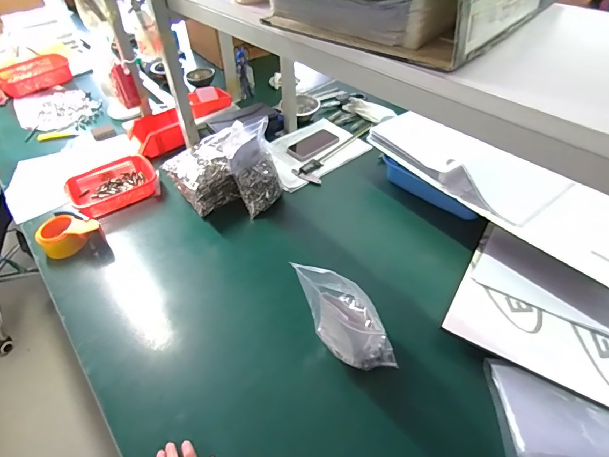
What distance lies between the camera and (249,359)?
69.8 centimetres

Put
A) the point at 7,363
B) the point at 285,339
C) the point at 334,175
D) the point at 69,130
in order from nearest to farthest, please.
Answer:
the point at 285,339
the point at 334,175
the point at 69,130
the point at 7,363

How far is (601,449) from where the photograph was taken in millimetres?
571

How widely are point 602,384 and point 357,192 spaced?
0.611 meters

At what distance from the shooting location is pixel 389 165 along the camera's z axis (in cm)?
105.1

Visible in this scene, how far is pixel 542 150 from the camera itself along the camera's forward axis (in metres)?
0.388

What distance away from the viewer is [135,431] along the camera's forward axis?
2.021 ft

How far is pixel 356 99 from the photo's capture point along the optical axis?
4.278ft

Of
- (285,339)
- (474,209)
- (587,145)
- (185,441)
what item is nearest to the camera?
(587,145)

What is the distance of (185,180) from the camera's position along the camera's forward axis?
89.8cm

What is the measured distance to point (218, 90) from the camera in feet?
4.417

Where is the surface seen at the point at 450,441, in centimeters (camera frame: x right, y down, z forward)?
(21.9, 32.0, 61.1)

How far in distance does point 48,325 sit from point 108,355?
1357 mm

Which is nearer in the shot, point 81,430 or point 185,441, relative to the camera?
point 185,441

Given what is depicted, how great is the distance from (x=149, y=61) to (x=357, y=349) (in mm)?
1464

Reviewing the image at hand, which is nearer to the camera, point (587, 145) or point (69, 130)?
point (587, 145)

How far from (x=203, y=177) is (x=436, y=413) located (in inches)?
26.05

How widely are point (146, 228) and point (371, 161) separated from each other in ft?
2.087

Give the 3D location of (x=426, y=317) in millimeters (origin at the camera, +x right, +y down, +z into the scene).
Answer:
(230, 169, 766)

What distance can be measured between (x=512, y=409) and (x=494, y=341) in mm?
111

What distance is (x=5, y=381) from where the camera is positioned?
1708 millimetres

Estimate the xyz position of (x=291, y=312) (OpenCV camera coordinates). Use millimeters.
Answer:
(-27, 162, 761)

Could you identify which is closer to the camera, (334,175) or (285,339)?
(285,339)
